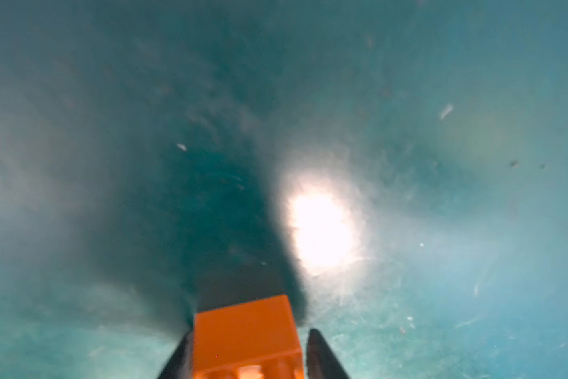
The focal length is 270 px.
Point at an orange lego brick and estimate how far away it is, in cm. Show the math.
Pixel: (247, 348)
Edge pixels: (192, 357), (301, 348)
Apparent span = sqrt((301 - 192)**2 + (357 - 348)**2) = 109 px
True span ~ 3.2 cm
Distance from the camera = focal length * true span / apparent span = 270 * 3.2 / 109 = 7.9 cm
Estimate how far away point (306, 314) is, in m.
0.098
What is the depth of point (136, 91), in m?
0.058
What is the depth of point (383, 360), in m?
0.118
